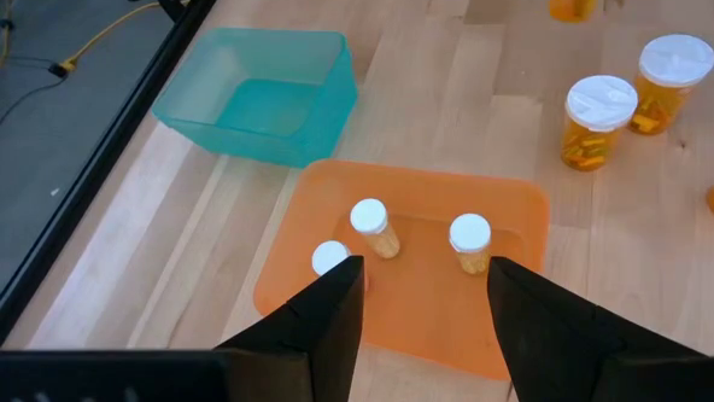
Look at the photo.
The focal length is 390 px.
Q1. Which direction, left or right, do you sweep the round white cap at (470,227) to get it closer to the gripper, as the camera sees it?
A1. Left.

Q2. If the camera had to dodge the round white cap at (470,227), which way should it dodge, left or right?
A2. Left.

